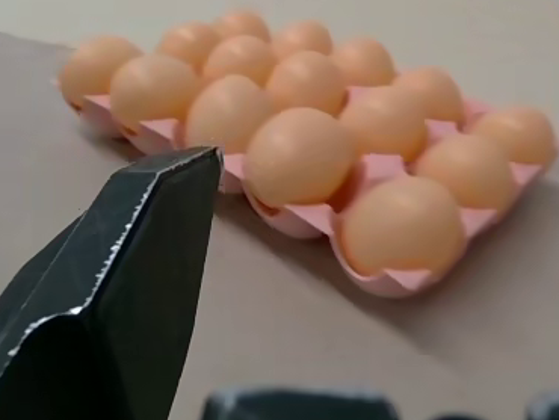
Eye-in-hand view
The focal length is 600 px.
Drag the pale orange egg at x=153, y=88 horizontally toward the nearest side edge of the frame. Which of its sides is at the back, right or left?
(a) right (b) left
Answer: a
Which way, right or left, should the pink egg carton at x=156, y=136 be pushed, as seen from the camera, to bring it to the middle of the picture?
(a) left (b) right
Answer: b
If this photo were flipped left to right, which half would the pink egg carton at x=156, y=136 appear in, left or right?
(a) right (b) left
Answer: a
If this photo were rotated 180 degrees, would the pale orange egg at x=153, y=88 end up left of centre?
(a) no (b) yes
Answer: a
